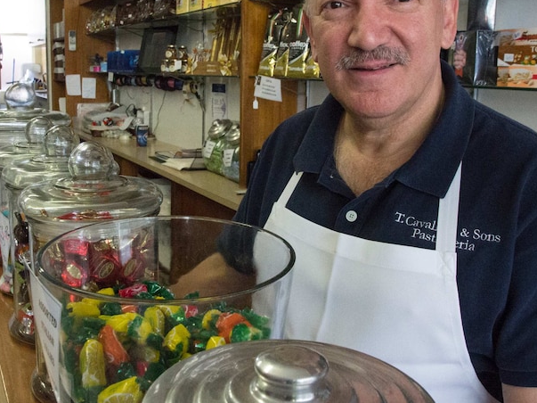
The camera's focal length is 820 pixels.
How distant is the glass candy jar at (17, 222) from the yellow wrapped candy at (93, 364) (millimeters)? Answer in JSON.

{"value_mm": 408}

For my lab report, what is the width of the yellow wrapped candy at (93, 364) (millimeters)? Answer in JSON.

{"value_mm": 22}

What's your best estimate of how long the glass jar lid at (90, 192) is (millimeters)? Answer in JSON.

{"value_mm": 172}

Could you figure out which of the yellow wrapped candy at (93, 364) and the glass candy jar at (17, 222) is farther away? Answer in JSON.

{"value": "glass candy jar"}

